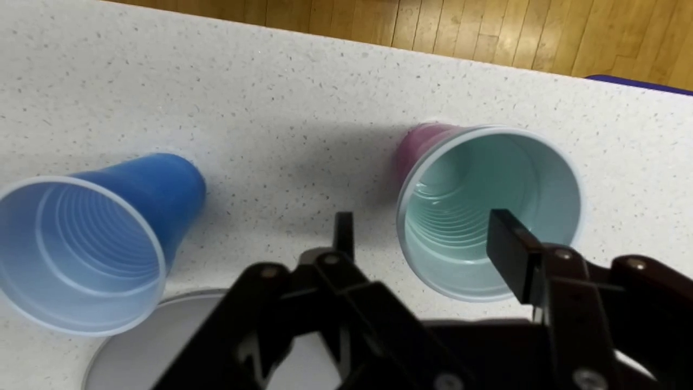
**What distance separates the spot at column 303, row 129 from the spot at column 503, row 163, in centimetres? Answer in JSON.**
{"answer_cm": 14.5}

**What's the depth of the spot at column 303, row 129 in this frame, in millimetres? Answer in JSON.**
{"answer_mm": 303}

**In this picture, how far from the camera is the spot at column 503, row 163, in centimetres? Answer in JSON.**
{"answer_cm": 24.9}

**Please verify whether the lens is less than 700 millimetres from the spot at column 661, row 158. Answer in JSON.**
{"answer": true}

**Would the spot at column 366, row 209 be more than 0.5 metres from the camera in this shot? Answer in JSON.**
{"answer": false}

